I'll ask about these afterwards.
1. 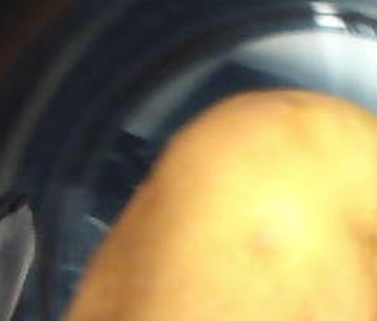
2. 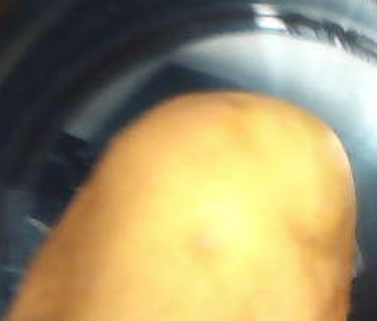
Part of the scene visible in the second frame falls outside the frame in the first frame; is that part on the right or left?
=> right
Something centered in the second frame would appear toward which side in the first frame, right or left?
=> right
